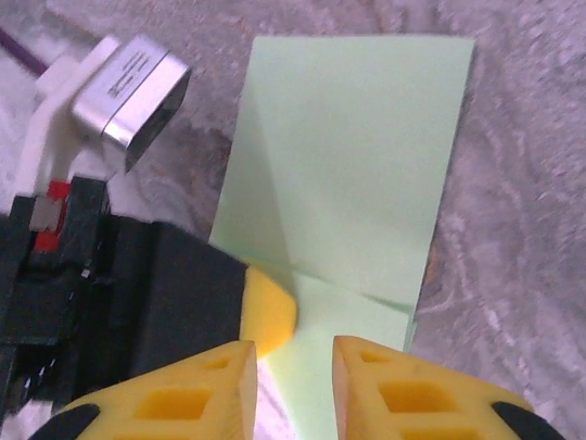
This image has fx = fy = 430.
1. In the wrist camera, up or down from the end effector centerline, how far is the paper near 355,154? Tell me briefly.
Just 0.015 meters up.
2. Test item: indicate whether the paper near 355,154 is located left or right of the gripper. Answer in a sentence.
It's right for the paper near 355,154.
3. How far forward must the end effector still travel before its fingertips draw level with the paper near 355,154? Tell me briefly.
About 0.092 meters.
